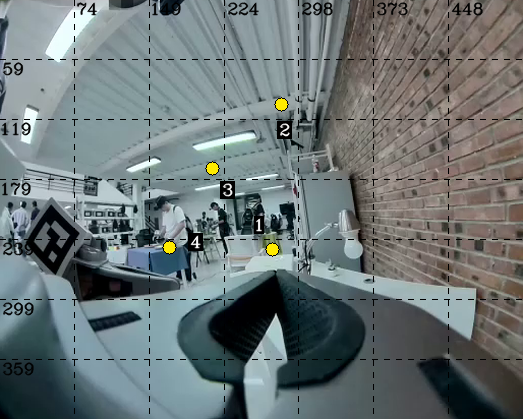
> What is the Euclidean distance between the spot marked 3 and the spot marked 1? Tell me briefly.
approx 292 centimetres
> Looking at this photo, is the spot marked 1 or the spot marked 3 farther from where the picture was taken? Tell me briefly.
The spot marked 3, I'd say.
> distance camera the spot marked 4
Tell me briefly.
Depth: 227 centimetres.
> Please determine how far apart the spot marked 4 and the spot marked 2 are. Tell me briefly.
I get 282 centimetres.
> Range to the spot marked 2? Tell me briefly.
I'd estimate 200 centimetres.
